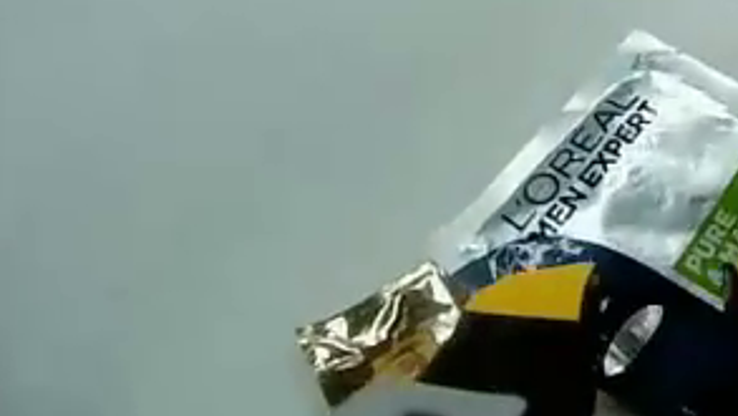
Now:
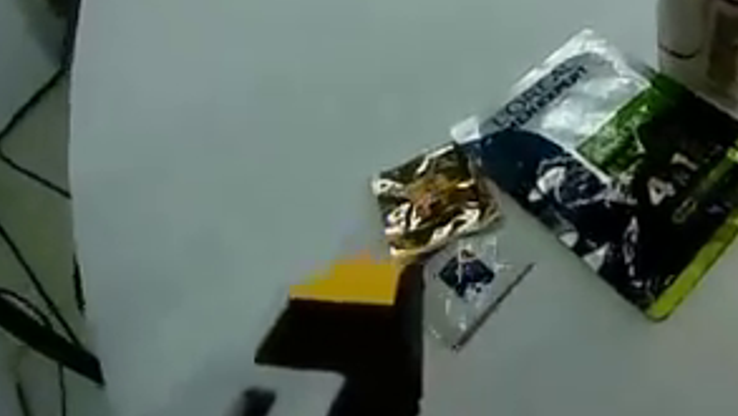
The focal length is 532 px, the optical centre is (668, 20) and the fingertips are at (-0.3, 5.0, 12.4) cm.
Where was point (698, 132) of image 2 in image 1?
out of view
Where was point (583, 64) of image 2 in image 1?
[645, 97]
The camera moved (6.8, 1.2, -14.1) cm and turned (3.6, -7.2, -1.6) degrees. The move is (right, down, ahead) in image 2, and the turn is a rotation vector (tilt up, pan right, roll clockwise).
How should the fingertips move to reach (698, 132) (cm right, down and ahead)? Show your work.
Match in image 1: out of view, so can't triangulate
Depth ~ 29.4 cm
Right of the camera = (x - centre x) * depth / focal length = (698 - 668) * 29.4 / 532 = 1.7 cm
Down from the camera = (y - centre y) * depth / focal length = (132 - 20) * 29.4 / 532 = 6.2 cm
From the fingertips = (right, down, depth) - fingertips = (1.7, 6.2, 29.4) - (-0.3, 5.0, 12.4) = (2.0, 1.2, 17.0) cm
Would the fingertips close on that exact spot? no
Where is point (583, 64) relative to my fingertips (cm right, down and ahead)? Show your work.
Match in image 1: (645, 97)
Lens distortion: small
Corrected for the turn = (645, 97) rotated by (-3.6, 7.2, 1.6) degrees = (709, 132)
Parallax in x = 709 - 583 = 126 px
Pixels from centre = 709 - 668 = 41 px
Depth = (focal length * move right - pixels from centre * move ahead) / parallax = (532 * 6.8 - 41 * (-14.1)) / 126 = (3617.6 - (-578.1)) / 126 = 4195.7 / 126 = 33.3 cm
Right of the camera = (x - centre x) * depth / focal length = (583 - 668) * 33.3 / 532 = -5.3 cm
Down from the camera = (y - centre y) * depth / focal length = (64 - 20) * 33.3 / 532 = 2.8 cm
From the fingertips = (right, down, depth) - fingertips = (-5.3, 2.8, 33.3) - (-0.3, 5.0, 12.4) = (-5.0, -2.2, 20.9) cm
Would the fingertips close on that exact spot? no
